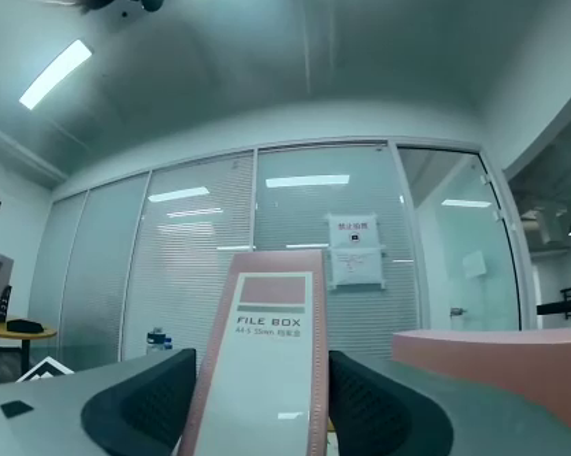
Query: Pixel <223, 206> is how far from the camera?
A. 10.1 ft B. 7.2 ft C. 5.1 ft D. 3.6 ft
Result: C. 5.1 ft
Query: Depth to pixel <447, 243>, please.
A. 6.3 ft B. 12.0 ft
Result: A. 6.3 ft
Query: Tell me how far it is between pixel <181, 299> and pixel <447, 243>.
A. 8.4 ft B. 4.3 ft C. 2.2 ft D. 16.2 ft
Result: A. 8.4 ft
Query: Where along the depth axis is pixel <293, 421>, counting from the camera?
A. 0.3 ft B. 0.1 ft C. 0.2 ft
Result: C. 0.2 ft
Query: is pixel <269, 422> closer than 0.1 ft to the camera
A. Yes B. No
Result: B. No
Query: how far between pixel <293, 421> and pixel <367, 263>
A. 6.6 ft B. 1.9 ft C. 2.8 ft D. 4.3 ft
Result: D. 4.3 ft
